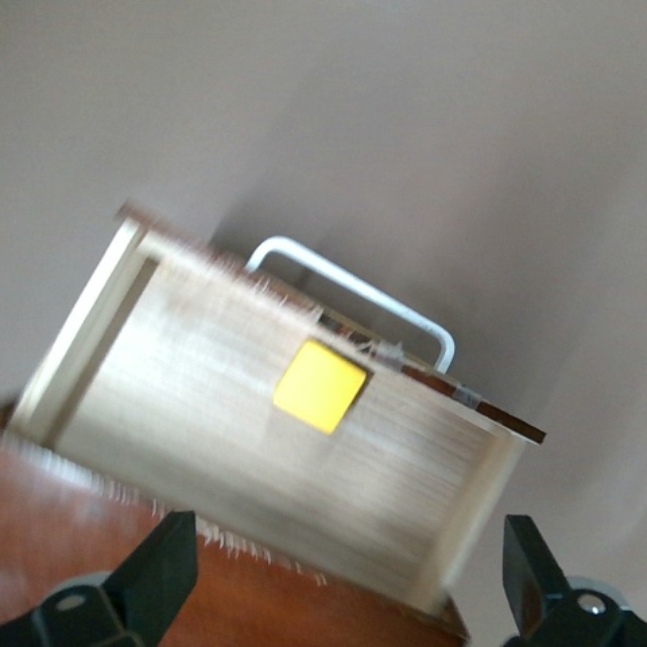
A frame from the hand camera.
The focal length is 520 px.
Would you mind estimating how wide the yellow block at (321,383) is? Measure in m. Something like 0.053 m.
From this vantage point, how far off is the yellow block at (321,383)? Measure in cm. Its depth is about 38.6 cm.
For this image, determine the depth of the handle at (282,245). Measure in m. Depth: 0.517 m.
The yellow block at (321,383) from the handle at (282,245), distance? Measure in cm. Around 18.7 cm.
